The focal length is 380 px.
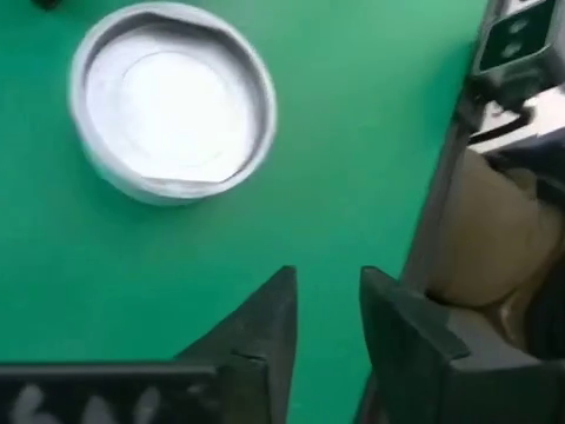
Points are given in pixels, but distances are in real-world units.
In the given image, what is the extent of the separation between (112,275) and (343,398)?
0.400ft

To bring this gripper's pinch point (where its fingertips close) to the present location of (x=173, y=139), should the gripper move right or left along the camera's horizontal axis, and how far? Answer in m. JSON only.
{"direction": "left", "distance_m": 0.050}

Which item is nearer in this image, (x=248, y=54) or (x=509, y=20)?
(x=248, y=54)

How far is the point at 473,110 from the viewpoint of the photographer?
22.9cm

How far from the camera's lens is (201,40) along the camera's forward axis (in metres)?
0.133

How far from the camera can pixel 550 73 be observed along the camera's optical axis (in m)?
0.196

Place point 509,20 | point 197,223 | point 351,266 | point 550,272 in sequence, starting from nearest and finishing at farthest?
point 197,223
point 351,266
point 509,20
point 550,272

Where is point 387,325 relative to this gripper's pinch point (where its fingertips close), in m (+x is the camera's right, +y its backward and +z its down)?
(0.009, 0.027, 0.005)

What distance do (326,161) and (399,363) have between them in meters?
0.126

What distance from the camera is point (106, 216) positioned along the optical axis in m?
0.143

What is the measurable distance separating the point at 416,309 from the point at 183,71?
10.7 centimetres

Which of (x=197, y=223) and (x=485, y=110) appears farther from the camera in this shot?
(x=485, y=110)

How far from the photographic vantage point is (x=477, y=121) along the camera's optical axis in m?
0.229

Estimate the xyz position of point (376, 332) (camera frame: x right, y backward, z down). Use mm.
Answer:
(22, -89, 29)

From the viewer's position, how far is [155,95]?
5.03 inches

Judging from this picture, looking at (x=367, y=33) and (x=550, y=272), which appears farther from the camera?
(x=550, y=272)

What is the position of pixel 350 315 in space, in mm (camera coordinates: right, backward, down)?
(34, -189, 51)

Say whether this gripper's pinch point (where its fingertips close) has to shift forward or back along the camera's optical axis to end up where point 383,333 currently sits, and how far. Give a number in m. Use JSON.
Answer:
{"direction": "back", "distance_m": 0.025}

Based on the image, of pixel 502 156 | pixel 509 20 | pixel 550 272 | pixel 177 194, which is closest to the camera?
pixel 177 194

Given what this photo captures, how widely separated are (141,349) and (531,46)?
0.239m

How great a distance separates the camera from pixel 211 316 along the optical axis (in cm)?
15.8

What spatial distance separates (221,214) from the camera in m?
0.163

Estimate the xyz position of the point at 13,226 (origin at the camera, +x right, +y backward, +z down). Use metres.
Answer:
(-0.091, -0.130, 0.005)

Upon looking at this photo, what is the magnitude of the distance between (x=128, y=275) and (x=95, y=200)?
0.030m

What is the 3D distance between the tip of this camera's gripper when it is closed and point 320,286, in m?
0.075

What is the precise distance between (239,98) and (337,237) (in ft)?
0.279

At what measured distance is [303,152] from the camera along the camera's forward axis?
0.183m
